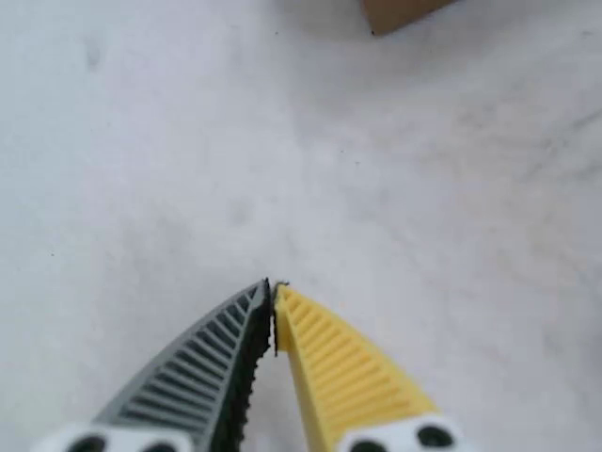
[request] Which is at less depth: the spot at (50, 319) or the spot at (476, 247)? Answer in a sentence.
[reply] In the comparison between the spot at (50, 319) and the spot at (476, 247), the closer to the camera is the spot at (476, 247).
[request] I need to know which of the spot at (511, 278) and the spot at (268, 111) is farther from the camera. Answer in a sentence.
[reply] For the spot at (511, 278) versus the spot at (268, 111), the deeper object is the spot at (268, 111).
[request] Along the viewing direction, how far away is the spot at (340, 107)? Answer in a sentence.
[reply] Seen from the camera, the spot at (340, 107) lies at a depth of 0.179 meters.
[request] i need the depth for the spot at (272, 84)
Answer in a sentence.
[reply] The z-distance from the camera to the spot at (272, 84) is 0.196 meters.
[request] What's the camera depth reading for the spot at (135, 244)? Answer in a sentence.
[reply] From the viewpoint of this photo, the spot at (135, 244) is 0.201 meters away.
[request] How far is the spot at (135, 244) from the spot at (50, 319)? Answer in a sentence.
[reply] In the real scene, the spot at (135, 244) and the spot at (50, 319) are separated by 0.060 meters, point to point.
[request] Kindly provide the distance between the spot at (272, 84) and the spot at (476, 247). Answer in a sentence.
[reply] The spot at (272, 84) and the spot at (476, 247) are 0.115 meters apart.
